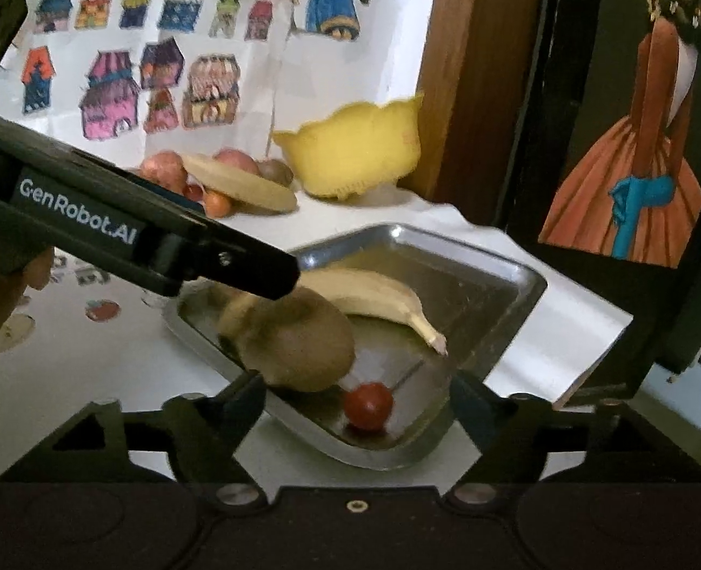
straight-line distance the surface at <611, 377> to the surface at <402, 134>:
1174mm
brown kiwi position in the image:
<298, 343>
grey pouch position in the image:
not in view
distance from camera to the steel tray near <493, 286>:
371mm
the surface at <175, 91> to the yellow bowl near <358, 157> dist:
256mm
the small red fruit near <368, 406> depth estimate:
194mm
